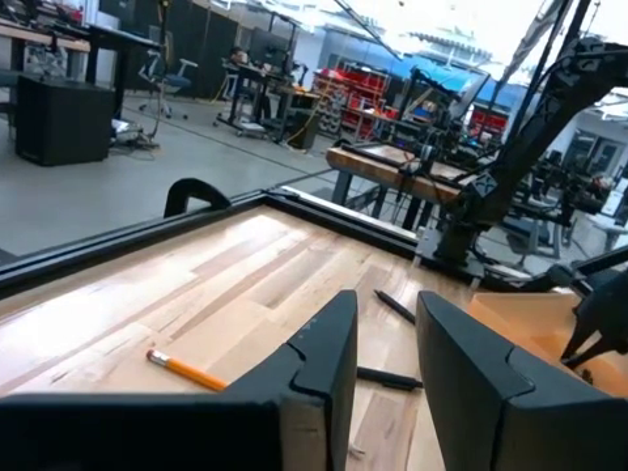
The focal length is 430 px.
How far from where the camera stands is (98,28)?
3.208m

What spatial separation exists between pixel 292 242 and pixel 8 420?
64.7cm

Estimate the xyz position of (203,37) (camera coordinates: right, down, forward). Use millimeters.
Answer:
(-1189, -2156, 4740)

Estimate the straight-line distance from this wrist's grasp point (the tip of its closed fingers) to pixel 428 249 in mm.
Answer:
662

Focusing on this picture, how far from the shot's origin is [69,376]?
12.81 inches

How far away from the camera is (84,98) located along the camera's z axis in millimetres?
3035

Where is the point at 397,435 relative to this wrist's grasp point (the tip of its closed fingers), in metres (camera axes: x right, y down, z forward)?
(0.048, 0.145, 0.235)

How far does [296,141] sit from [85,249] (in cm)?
452.8

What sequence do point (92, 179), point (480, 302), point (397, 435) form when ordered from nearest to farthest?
point (397, 435) → point (480, 302) → point (92, 179)

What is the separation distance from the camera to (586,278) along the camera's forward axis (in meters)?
0.652

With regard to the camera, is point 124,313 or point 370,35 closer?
point 124,313

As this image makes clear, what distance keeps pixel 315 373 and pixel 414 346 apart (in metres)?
0.444

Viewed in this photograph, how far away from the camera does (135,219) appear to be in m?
2.544

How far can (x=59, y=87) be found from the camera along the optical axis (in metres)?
2.852

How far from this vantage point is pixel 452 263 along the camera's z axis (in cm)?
72.1

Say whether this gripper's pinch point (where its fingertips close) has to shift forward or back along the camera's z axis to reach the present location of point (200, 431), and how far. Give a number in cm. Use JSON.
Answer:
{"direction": "back", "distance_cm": 7.2}

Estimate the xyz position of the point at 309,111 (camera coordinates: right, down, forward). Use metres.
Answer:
(-0.040, -1.393, 4.813)

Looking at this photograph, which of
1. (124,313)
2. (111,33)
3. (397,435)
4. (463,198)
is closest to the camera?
(397,435)

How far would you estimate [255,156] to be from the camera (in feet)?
15.280

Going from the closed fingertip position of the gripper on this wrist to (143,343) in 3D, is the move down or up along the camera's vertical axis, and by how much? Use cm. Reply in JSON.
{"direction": "down", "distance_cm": 7.2}

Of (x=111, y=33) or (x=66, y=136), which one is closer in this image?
(x=66, y=136)

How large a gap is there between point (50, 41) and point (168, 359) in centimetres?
275.0

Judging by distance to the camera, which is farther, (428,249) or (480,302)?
(428,249)

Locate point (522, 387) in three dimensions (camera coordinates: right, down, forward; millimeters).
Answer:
(30, 22, 58)

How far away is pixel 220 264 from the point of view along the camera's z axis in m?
0.546

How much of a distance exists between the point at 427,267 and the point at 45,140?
297.5cm

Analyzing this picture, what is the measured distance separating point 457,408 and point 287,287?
46.6cm
